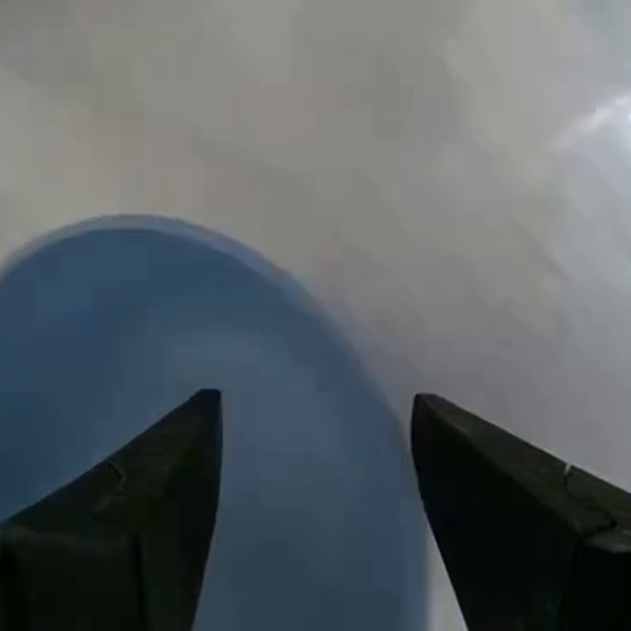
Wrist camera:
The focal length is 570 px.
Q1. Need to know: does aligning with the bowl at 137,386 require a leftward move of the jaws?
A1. yes

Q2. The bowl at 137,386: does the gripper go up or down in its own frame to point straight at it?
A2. down

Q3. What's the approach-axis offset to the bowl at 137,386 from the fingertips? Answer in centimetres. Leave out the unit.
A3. 7.7

